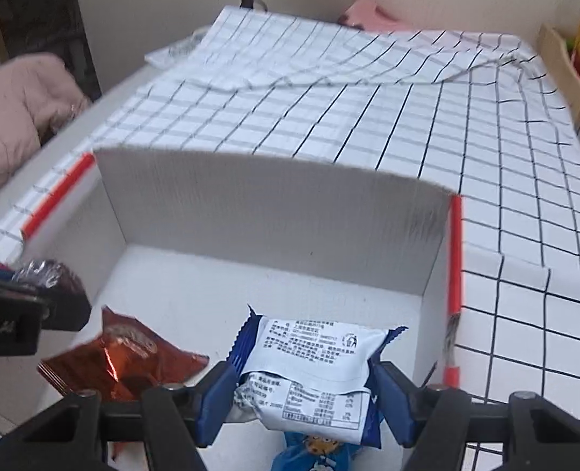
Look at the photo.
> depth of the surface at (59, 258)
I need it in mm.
Roughly 270 mm from the viewpoint.
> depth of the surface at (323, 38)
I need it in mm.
Roughly 702 mm from the viewpoint.
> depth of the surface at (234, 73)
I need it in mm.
Roughly 611 mm from the viewpoint.
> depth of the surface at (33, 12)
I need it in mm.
Roughly 2545 mm from the viewpoint.
